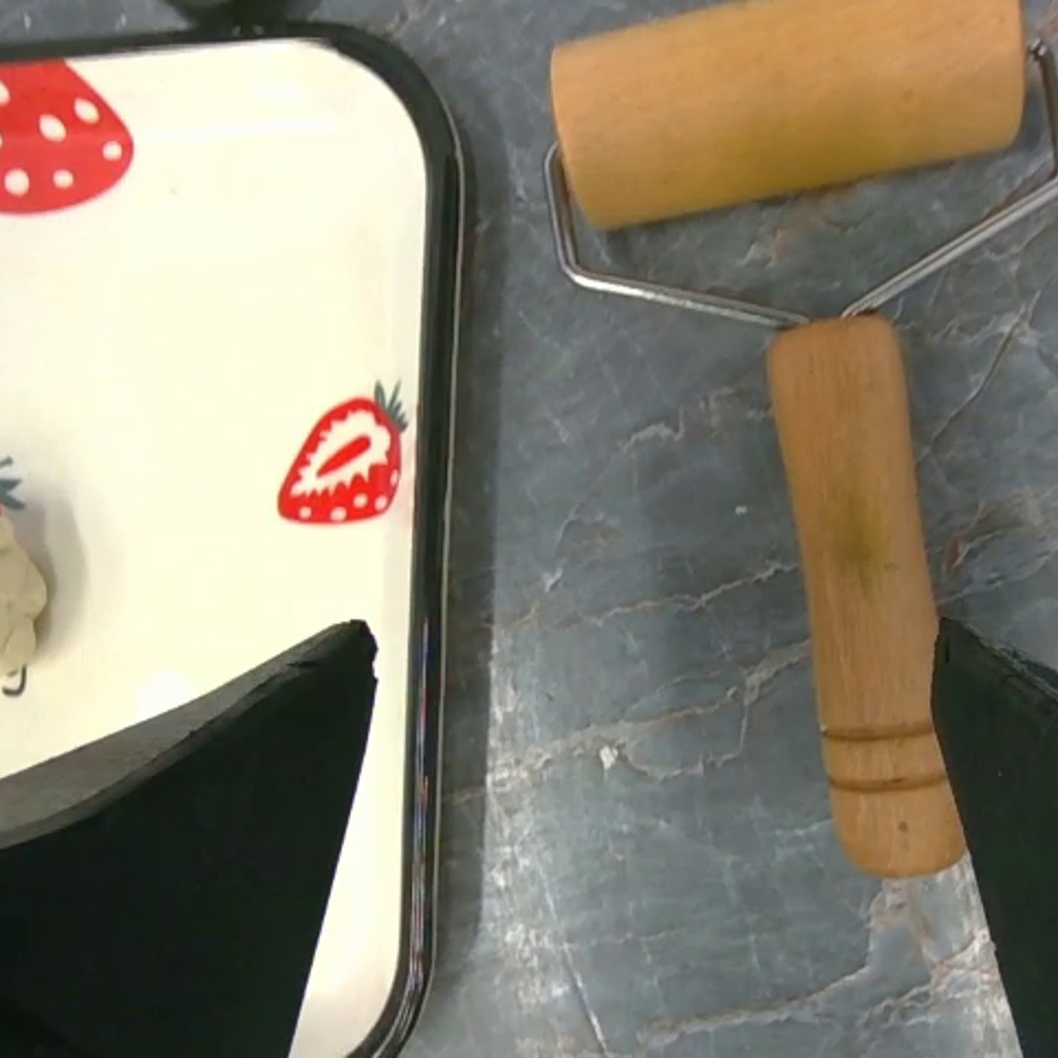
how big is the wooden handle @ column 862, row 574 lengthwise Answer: ~11.4 centimetres.
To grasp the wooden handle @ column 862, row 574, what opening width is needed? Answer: ~2.5 centimetres.
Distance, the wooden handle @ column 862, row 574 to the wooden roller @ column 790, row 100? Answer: ~9.6 centimetres.
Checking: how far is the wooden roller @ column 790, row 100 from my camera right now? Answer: ~18.9 centimetres.
